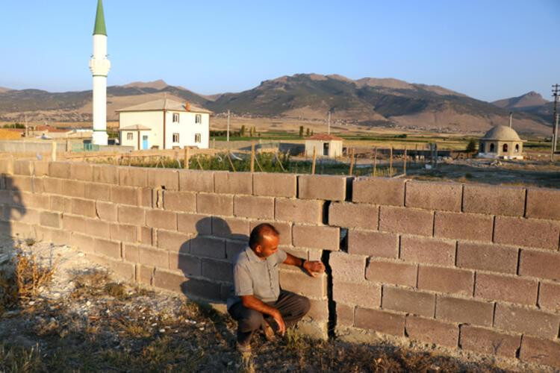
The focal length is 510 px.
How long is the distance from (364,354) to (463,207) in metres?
1.56

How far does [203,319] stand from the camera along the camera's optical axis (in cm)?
556

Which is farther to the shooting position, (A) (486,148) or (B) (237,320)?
(A) (486,148)

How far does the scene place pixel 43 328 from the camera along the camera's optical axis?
5.14 metres

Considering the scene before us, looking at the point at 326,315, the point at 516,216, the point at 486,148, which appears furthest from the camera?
the point at 486,148

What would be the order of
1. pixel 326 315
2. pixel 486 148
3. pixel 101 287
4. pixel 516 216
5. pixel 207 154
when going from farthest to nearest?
pixel 486 148, pixel 207 154, pixel 101 287, pixel 326 315, pixel 516 216

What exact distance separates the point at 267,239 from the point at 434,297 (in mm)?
1599

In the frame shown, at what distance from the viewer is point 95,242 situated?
23.2 feet

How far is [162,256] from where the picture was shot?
6266 mm

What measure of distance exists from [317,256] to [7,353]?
289 centimetres

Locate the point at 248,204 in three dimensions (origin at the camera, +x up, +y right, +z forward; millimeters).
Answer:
(-189, -342, 5543)

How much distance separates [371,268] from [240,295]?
50.4 inches

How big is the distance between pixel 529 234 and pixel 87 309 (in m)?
4.56

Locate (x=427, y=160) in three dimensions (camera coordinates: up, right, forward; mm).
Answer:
(2280, 12685, 44250)

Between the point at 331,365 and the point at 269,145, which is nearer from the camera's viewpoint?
the point at 331,365

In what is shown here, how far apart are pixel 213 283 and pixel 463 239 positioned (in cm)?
278

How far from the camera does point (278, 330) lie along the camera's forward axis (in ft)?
16.4

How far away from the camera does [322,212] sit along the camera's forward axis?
5168mm

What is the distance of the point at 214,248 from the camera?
19.0 feet

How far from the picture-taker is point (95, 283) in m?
6.48

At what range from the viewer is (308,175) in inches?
203

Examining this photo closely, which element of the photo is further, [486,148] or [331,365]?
[486,148]

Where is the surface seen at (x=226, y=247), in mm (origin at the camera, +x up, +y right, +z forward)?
(-673, -590, 5688)
